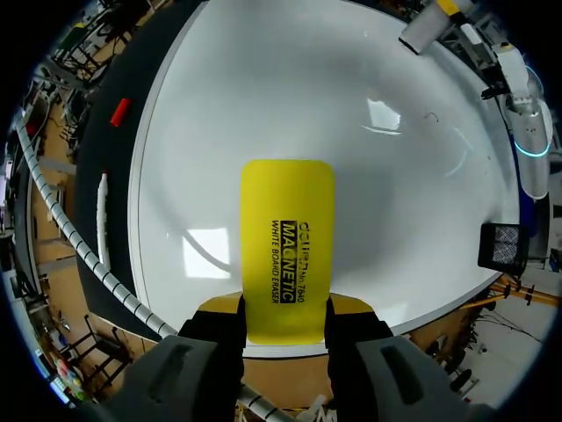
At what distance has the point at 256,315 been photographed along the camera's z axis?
9.1 centimetres

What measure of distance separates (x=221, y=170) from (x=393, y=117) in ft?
0.622

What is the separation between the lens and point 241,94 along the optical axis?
0.492 ft

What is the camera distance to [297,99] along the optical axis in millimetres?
153

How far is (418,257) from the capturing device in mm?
161

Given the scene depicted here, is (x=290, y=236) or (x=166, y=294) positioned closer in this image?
(x=290, y=236)

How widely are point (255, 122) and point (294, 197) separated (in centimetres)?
10.0

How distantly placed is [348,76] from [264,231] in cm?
19.4

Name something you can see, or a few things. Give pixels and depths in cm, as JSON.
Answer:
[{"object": "eraser", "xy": [287, 247], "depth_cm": 9.0}]

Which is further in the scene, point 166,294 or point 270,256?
point 166,294

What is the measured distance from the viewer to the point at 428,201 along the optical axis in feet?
0.531

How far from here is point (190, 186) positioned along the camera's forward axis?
147mm

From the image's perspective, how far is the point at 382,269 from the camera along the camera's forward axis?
0.158 m

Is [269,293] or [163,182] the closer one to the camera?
[269,293]

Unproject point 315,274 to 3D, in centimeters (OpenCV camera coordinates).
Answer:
(1.6, 3.1, 9.2)

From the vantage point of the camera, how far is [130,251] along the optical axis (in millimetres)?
142

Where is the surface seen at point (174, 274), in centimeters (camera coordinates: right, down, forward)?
(-10.4, 5.6, 14.5)
